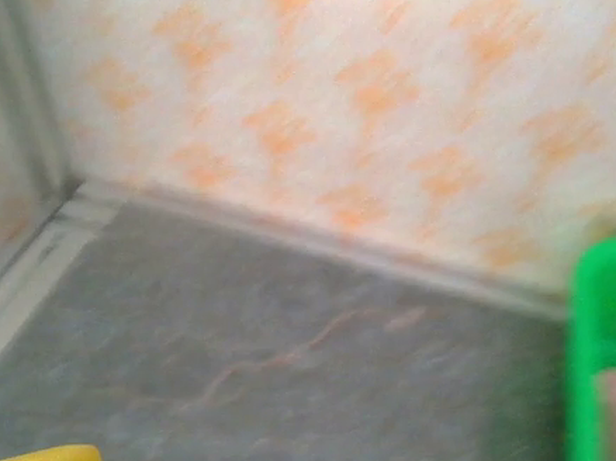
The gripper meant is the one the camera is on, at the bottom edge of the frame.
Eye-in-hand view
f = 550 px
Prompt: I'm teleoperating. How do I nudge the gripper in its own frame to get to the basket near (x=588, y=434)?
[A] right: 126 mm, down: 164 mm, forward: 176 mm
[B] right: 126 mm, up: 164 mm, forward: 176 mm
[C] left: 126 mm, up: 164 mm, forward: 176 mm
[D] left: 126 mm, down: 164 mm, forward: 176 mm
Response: A

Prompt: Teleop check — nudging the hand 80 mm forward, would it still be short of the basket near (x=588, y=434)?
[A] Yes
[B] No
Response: A

